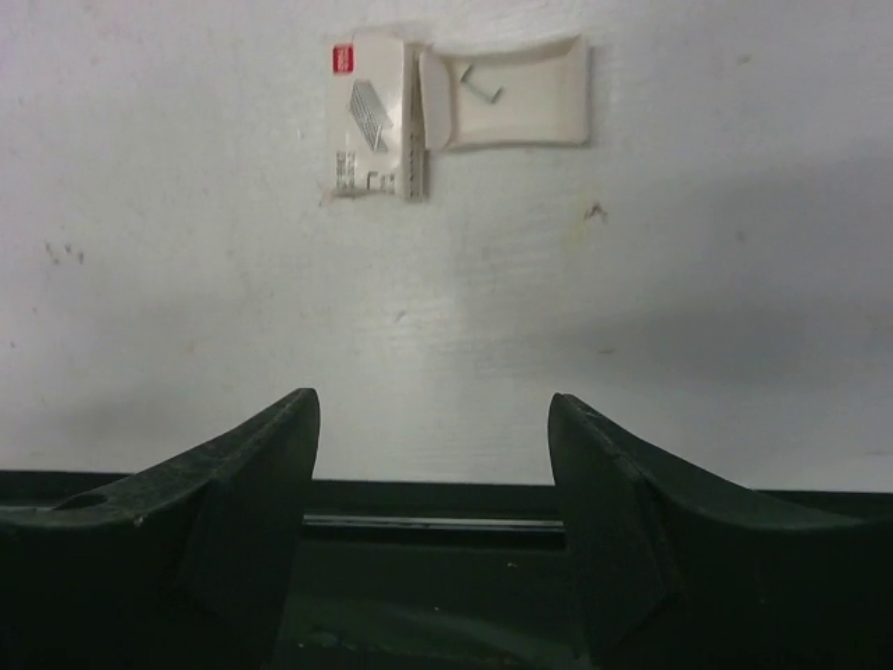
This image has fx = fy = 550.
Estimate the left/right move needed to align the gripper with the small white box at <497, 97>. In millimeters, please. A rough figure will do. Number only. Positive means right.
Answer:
21
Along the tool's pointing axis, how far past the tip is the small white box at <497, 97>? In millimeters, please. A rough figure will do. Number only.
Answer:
94
